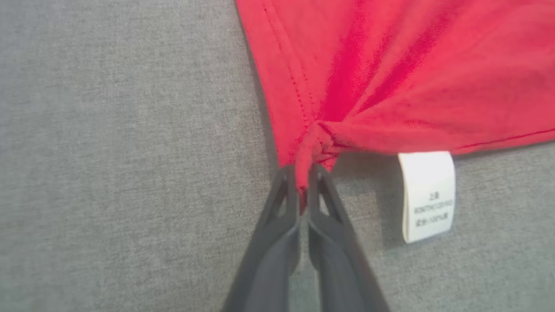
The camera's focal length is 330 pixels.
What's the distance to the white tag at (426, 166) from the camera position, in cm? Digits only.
12.0
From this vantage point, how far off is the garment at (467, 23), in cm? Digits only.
17.3
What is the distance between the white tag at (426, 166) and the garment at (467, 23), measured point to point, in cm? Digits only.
9.7
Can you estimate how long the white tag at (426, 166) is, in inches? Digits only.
1.2
